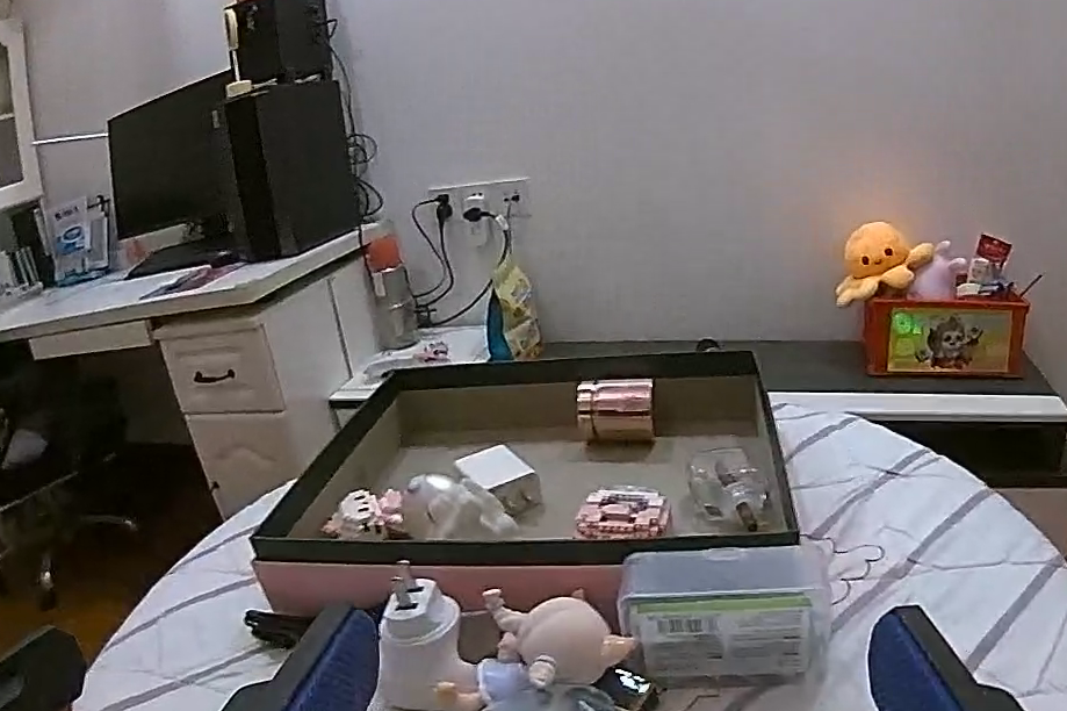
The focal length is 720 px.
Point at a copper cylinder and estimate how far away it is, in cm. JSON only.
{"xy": [617, 411], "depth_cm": 49.5}
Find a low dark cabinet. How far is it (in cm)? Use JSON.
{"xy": [924, 397], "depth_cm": 124.2}
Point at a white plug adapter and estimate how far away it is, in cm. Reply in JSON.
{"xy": [422, 647], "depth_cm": 28.9}
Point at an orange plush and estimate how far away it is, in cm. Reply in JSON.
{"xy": [878, 252], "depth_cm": 129.6}
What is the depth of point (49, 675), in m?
0.115
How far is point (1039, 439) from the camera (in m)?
1.193
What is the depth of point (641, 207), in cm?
151.6
